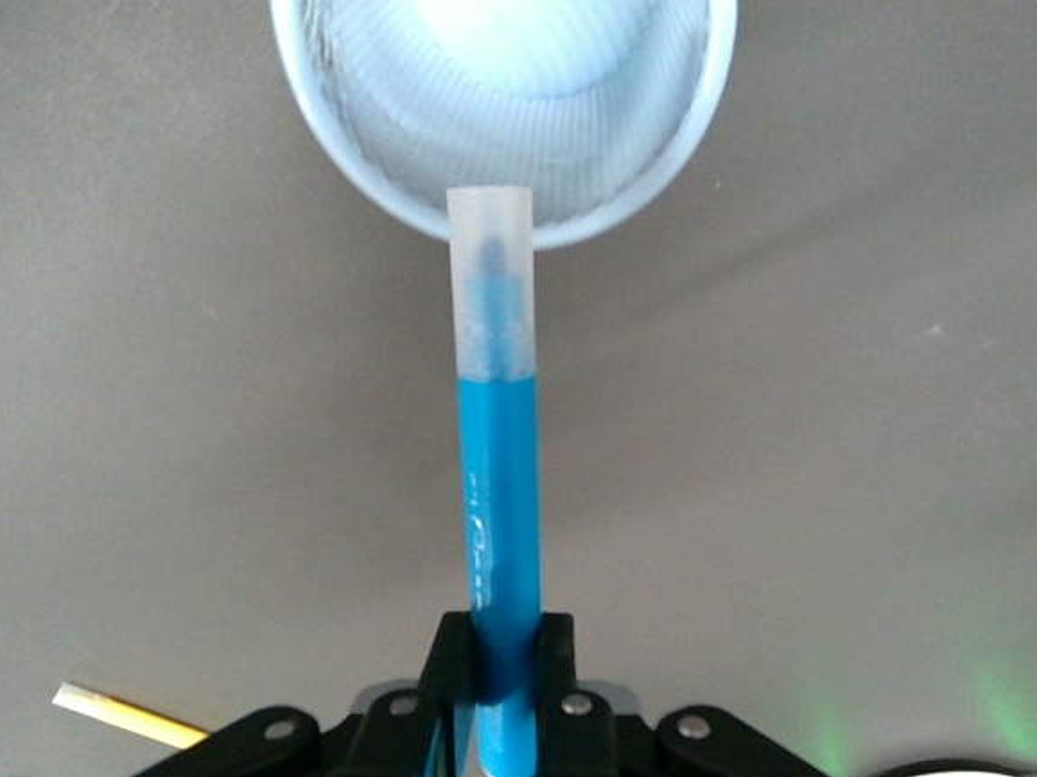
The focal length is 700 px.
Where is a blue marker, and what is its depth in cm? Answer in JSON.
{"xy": [497, 506], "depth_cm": 13.9}
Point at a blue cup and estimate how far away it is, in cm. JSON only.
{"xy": [506, 94], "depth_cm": 22.6}
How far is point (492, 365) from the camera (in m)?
0.131
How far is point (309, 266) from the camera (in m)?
0.282
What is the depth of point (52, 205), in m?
0.269
